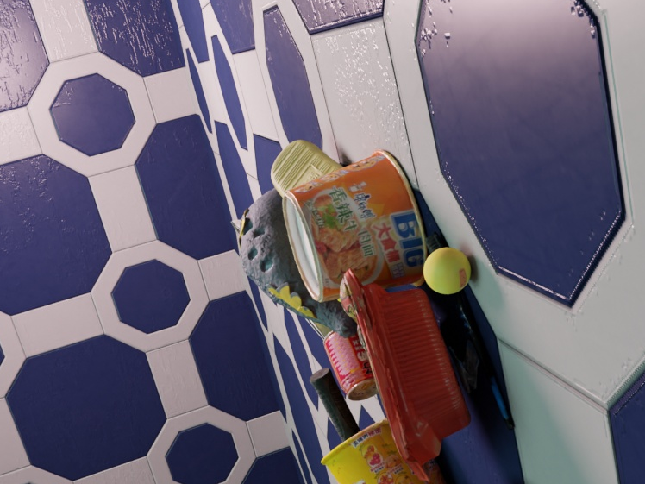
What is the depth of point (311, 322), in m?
1.221
